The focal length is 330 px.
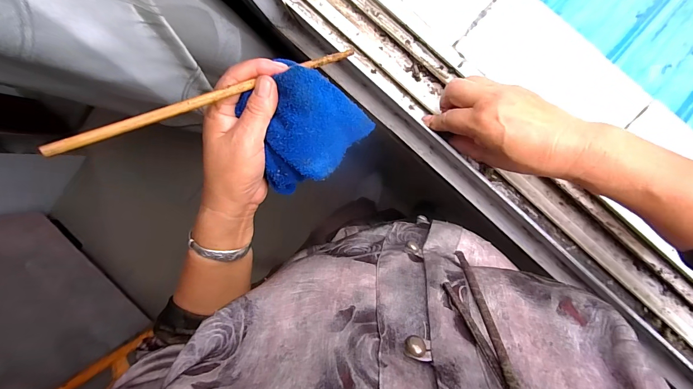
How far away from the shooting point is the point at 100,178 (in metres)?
1.498

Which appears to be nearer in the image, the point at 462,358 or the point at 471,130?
the point at 462,358

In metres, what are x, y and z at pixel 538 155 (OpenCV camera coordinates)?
(0.154, -0.031, 0.264)

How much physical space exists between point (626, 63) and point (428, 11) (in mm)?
701

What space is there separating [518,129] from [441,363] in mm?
193

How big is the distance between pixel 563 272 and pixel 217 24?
1.670ft

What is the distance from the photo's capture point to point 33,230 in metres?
1.278

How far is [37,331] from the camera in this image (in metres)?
1.105

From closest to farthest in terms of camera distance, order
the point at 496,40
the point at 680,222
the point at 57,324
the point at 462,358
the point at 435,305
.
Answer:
the point at 462,358 < the point at 435,305 < the point at 680,222 < the point at 496,40 < the point at 57,324

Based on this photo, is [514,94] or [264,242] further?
[264,242]

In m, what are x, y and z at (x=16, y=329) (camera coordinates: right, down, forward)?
(-1.075, 0.441, 1.071)

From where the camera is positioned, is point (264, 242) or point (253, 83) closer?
point (253, 83)

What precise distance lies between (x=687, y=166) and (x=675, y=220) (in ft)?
0.127

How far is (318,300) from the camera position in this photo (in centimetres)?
20.6

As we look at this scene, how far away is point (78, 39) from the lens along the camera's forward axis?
0.985ft

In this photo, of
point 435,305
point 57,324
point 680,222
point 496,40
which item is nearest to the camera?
point 435,305

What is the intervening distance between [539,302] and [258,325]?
0.177m

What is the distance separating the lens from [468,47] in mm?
367

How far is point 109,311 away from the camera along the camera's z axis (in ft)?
4.222

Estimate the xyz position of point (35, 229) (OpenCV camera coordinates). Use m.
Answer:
(-1.217, 0.136, 1.286)

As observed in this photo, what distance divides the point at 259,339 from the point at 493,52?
0.370 m

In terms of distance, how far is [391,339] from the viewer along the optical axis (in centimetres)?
18.9

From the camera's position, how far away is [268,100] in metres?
0.249
